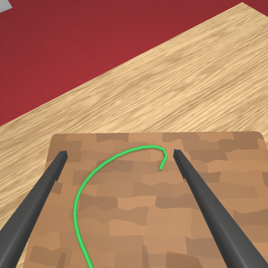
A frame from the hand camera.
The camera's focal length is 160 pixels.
In this image, the depth of the spot at pixel (4, 119) is roughly 112.6 cm.
Measured in 3D, the distance from the spot at pixel (4, 119) to the spot at pixel (135, 136) is 127.8 cm.
The extra depth of the spot at pixel (87, 41) over the spot at pixel (135, 136) is 111.3 cm.
